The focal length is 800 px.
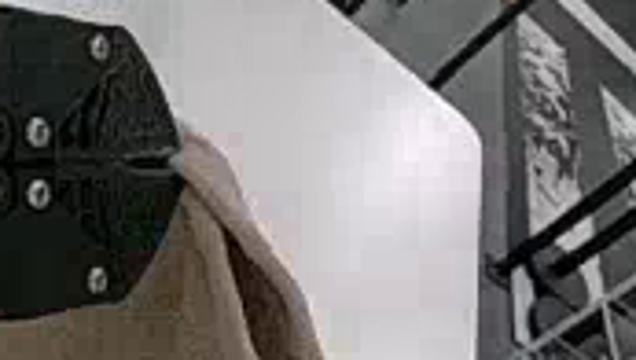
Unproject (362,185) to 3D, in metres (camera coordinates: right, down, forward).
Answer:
(0.043, 0.005, 0.734)

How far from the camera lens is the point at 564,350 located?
2.21 m

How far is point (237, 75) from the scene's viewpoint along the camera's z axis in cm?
71.6

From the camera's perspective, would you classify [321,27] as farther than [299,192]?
Yes

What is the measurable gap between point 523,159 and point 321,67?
2.51 m

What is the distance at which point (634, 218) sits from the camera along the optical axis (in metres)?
2.44

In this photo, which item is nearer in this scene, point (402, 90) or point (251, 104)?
point (251, 104)

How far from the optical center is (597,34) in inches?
212.08

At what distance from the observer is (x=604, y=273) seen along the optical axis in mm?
2941

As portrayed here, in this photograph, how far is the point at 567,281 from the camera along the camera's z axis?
2.69 meters

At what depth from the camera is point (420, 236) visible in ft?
2.45

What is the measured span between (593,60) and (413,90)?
4.35 meters

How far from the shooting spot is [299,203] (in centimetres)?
66.2

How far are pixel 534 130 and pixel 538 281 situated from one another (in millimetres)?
1067

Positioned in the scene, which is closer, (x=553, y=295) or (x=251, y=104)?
(x=251, y=104)

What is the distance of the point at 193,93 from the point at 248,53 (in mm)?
108

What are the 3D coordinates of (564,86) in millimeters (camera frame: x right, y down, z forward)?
(1326, -505, 4139)
